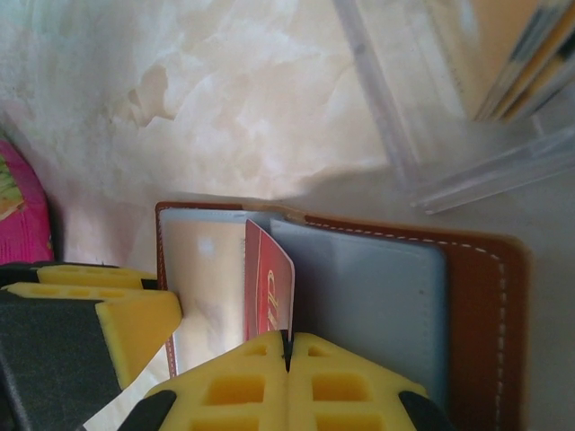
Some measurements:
Operator: Is the card holder near (486, 287) set back farther from the camera than the red VIP card near (270, 283)?
Robot: no
Operator: I need to know which is nearer the camera, the point at (129, 241) or the point at (508, 294).
Robot: the point at (508, 294)
Operator: What's the depth of the point at (467, 368) in this frame? Roughly is fine.
Robot: approx. 88 mm
